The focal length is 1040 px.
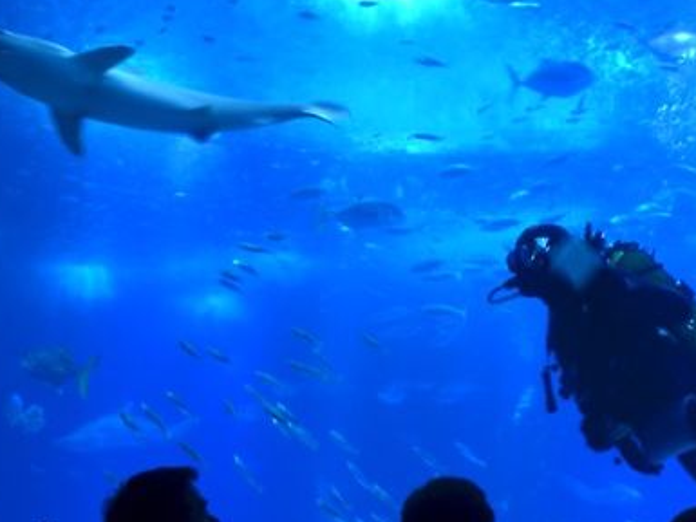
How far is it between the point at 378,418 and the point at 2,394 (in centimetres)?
1987

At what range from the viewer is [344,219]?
1801 centimetres

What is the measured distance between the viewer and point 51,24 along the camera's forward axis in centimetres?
1815

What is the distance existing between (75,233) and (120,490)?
96.4 ft

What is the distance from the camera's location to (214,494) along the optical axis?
230 feet

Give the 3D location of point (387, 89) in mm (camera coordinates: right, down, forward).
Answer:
(820, -3211, 20285)

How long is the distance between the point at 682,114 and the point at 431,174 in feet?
20.4

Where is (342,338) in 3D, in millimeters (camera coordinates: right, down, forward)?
(-155, 3455, 46387)

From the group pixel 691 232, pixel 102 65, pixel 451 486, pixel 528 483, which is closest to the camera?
pixel 451 486

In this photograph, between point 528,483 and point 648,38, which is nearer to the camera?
point 648,38

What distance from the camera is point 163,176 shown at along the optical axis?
1038 inches

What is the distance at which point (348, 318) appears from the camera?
42762 millimetres

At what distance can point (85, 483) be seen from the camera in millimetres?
64376

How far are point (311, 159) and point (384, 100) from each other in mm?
4268

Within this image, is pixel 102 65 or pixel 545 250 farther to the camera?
pixel 102 65

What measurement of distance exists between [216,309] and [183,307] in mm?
1238

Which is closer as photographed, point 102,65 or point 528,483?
point 102,65

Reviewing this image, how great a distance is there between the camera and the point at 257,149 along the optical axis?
24.5 meters

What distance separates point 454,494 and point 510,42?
52.9ft

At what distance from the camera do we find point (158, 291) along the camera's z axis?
39724 mm

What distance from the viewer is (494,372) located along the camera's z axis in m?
49.3

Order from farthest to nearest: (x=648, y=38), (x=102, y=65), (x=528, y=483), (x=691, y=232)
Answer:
1. (x=528, y=483)
2. (x=691, y=232)
3. (x=648, y=38)
4. (x=102, y=65)

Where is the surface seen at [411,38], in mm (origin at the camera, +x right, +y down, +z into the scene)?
(1130, -3715, 18115)
